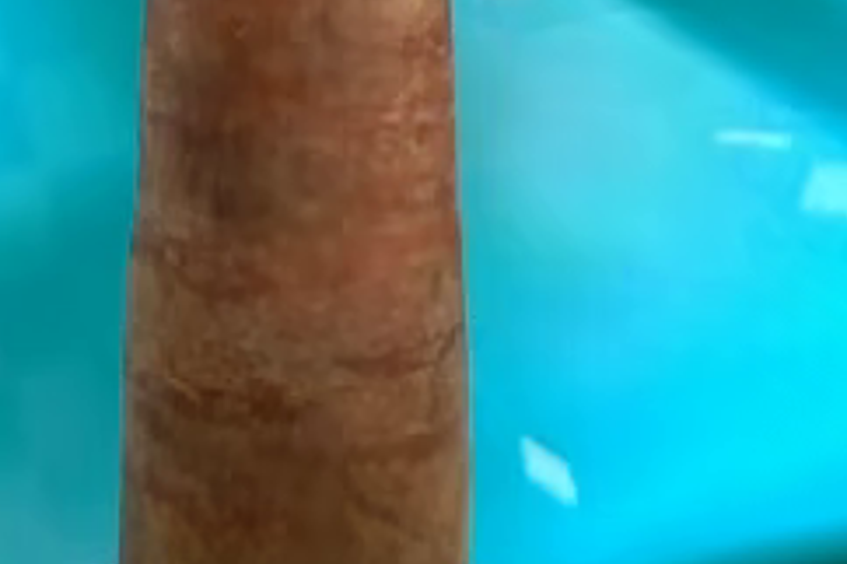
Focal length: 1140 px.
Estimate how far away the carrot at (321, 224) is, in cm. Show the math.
Real size ≈ 2.4 cm
Opposite edges: (138, 224), (456, 224)
Apparent size = 456 − 138 = 318 px
Depth = focal length × real size ÷ apparent size = 1140 × 2.4 ÷ 318 = 8.6 cm
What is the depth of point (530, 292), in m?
0.146
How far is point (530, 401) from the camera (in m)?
0.148
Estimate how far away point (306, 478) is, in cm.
7.8
